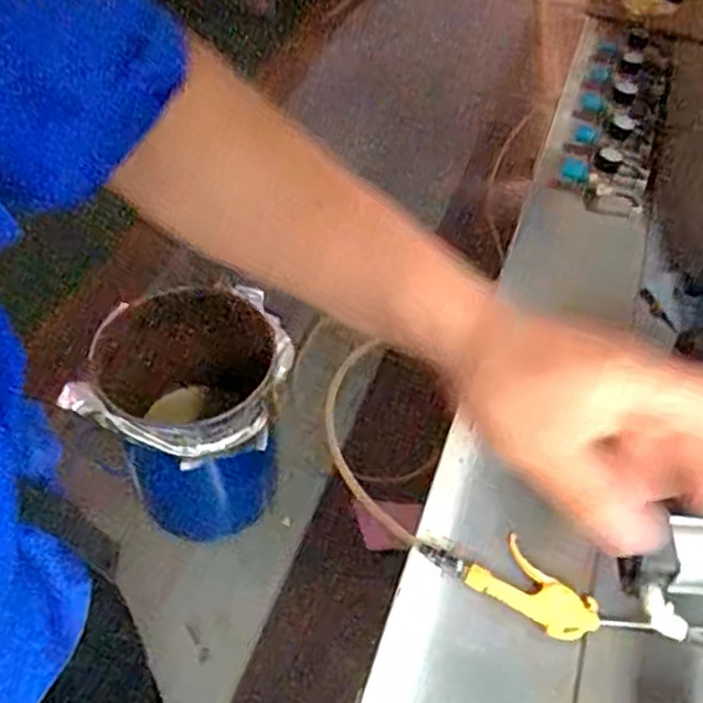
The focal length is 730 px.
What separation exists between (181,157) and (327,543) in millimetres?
972

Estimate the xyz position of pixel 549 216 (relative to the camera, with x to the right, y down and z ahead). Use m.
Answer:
(0.287, -0.195, 1.062)

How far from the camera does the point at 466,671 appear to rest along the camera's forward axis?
732 millimetres

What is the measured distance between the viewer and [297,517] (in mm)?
1311

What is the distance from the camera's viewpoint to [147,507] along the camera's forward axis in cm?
133.2

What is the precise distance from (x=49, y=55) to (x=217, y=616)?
41.43 inches

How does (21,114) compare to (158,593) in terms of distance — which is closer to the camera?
(21,114)

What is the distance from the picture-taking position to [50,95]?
1.346 feet

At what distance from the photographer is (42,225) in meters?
0.46

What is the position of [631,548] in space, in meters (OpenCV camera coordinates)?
(0.120, 0.085, 0.315)

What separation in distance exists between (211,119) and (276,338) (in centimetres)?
83.3

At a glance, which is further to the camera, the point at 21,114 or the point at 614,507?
the point at 21,114

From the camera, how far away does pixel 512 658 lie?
0.73 metres

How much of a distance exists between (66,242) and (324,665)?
94.1 centimetres

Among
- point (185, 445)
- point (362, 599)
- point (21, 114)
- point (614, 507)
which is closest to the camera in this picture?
point (614, 507)

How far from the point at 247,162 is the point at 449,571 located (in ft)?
1.78

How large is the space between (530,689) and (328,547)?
607mm

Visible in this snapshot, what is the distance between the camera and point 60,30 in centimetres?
38.5

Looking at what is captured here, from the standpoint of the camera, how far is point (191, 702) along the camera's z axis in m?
1.16

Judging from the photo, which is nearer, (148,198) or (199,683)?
(148,198)

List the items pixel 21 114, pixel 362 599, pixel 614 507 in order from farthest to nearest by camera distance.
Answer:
pixel 362 599
pixel 21 114
pixel 614 507

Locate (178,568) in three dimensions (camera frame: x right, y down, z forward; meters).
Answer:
(-0.306, 0.383, 1.296)

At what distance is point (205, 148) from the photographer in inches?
16.11
